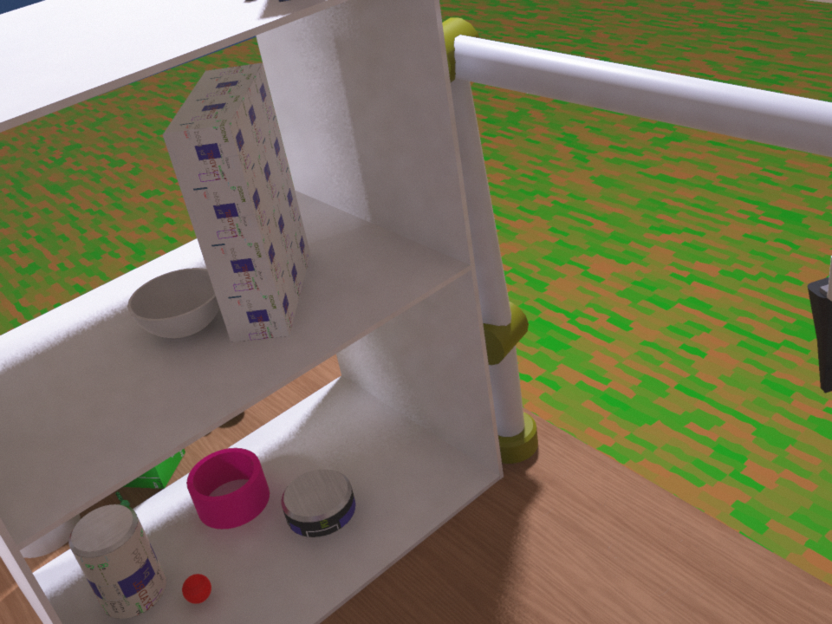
**What's the camera's distance to the ball at (197, 588)?**
0.979 m

**Estimate how far from the lens the spot at (606, 478) is.**
1.067 m

**how far is the spot at (537, 105) from the spot at (342, 554) in real life**
3.552 m

**Give me the direct distance from the box at (241, 200) to the ball at (197, 588).**
0.453 m

**How far away does the bowl at (175, 302) sit from the point where this was shot?**
0.930 m

